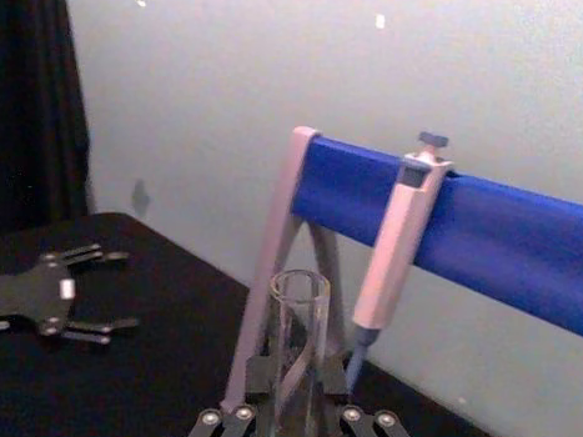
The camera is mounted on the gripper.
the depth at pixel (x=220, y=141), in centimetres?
The range from the camera to pixel (x=220, y=141) is 67 cm.

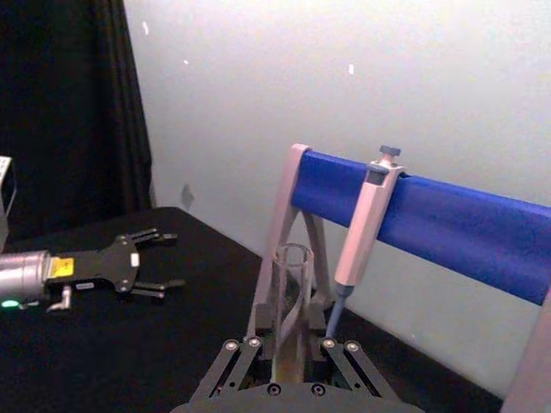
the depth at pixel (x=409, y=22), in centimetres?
The range from the camera to pixel (x=409, y=22) is 38 cm.

